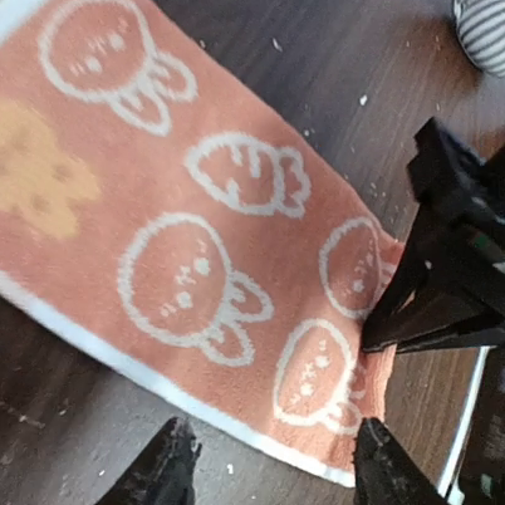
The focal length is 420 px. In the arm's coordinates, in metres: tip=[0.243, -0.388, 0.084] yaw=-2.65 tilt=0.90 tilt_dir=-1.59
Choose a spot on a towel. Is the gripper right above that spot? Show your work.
Towel: pixel (70, 147)
Going straight down, the gripper lands at: (182, 408)
Error right in the image ≈ -0.054 m
Error up in the image ≈ 0.090 m
Image right, in the arm's axes = (cos(yaw), sin(yaw)) = (cos(-2.65), sin(-2.65)) = (-0.882, -0.472)
Image up, in the arm's axes = (-sin(yaw), cos(yaw)) = (0.472, -0.882)
Move = error right × image right + error up × image up = -0.054 × (-0.882, -0.472) + 0.090 × (0.472, -0.882) = (0.090, -0.054) m
Target = tip + move = (0.243, -0.388) + (0.090, -0.054) = (0.333, -0.442) m
Length of the move = √(0.090² + (-0.054)²) = 0.105 m
Lined up (within 0.02 m)? 0.105 ≥ 0.02, so no
